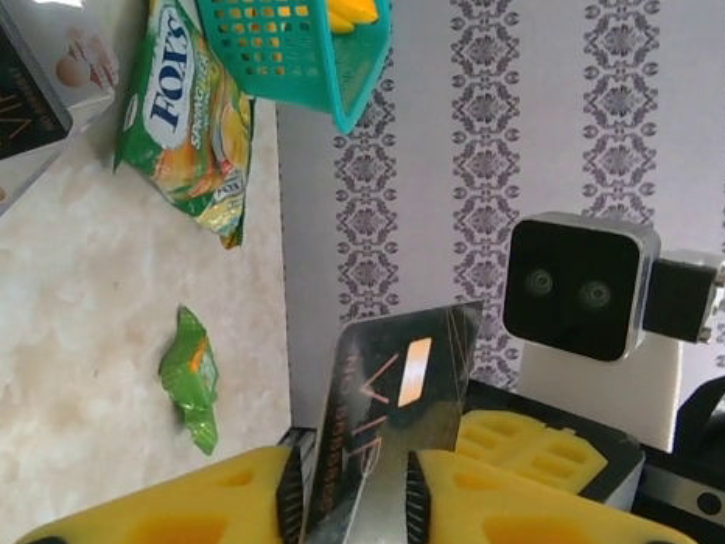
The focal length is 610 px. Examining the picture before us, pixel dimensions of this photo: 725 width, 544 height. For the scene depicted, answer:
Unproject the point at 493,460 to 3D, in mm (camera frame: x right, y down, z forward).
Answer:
(33, 48, 156)

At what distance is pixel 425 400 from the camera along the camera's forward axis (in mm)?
105

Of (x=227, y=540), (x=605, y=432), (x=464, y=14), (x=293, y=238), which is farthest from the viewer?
(x=293, y=238)

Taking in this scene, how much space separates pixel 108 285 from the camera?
1.139 feet

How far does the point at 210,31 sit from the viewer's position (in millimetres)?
447

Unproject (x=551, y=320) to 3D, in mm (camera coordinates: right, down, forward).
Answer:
(61, 16, 199)

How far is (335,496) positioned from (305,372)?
660 millimetres

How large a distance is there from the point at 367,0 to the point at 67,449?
0.471 metres

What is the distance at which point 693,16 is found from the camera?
0.596m

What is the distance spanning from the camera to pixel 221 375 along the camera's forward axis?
494 mm

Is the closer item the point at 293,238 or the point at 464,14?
the point at 464,14

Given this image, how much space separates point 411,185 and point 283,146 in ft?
0.509

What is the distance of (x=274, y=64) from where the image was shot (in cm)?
44.2

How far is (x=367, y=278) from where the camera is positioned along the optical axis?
71.2 centimetres

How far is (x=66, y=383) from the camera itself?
1.027 ft

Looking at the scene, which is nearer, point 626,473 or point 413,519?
point 413,519

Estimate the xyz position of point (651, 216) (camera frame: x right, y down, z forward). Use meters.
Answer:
(0.298, -0.057, 0.635)

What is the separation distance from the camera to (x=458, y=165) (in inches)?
26.43

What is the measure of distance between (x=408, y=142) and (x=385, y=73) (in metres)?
0.080

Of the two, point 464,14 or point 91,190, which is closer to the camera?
point 91,190

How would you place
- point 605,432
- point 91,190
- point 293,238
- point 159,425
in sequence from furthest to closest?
point 293,238 → point 159,425 → point 91,190 → point 605,432

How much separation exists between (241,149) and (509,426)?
321 mm

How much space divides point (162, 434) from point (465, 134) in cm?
43.9
